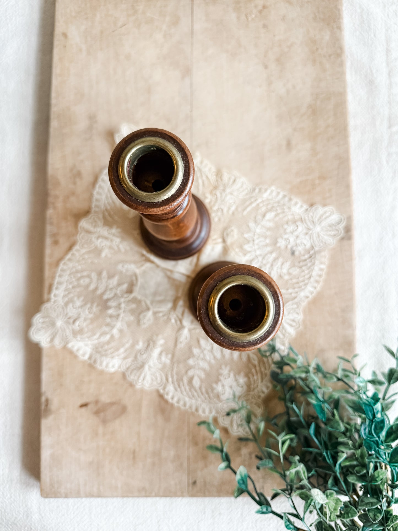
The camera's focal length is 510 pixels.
### What's the brass rim seen at [226, 328]'s width?
A) 0.6cm
B) 4.1cm
C) 1.1cm
D) 2.1cm
B

### what depth is the wooden base of candlestick seen at [183, 242] at
A) 38.3cm
B) 17.7cm
A

### Would you mind estimating how wide the wooden base of candlestick seen at [183, 242] is?
A) 7.0cm
B) 5.0cm
B

### What is the true 3D distance from the wooden base of candlestick seen at [183, 242] to the white lace doily seen at [155, 289]?
A) 2.6cm
B) 4.8cm
C) 1.5cm
B

